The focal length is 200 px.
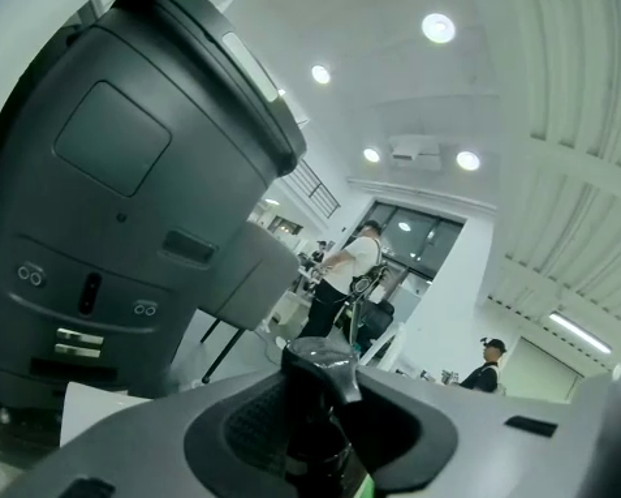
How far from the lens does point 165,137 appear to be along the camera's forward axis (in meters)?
0.253

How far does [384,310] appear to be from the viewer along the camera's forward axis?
289.1 cm

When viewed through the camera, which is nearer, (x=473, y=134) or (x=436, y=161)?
(x=473, y=134)

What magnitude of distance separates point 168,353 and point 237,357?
0.913 m

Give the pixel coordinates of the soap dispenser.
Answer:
(317, 395)

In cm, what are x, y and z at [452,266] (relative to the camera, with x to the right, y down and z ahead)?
(334.9, 34.5, 400.5)

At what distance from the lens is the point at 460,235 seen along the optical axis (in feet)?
13.624

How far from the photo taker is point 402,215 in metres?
5.598

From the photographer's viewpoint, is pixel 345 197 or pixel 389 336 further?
pixel 345 197

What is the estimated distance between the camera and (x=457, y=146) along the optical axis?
342.8 centimetres

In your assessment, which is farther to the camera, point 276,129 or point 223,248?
point 223,248

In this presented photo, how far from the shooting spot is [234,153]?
0.352 meters

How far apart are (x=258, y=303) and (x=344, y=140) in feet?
19.980

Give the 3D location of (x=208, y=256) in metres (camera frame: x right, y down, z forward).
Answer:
(-0.228, 0.013, 0.415)

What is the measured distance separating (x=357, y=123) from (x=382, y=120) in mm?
751

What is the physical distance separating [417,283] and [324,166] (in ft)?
14.358

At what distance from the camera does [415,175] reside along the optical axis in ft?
16.231

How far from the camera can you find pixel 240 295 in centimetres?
72.3
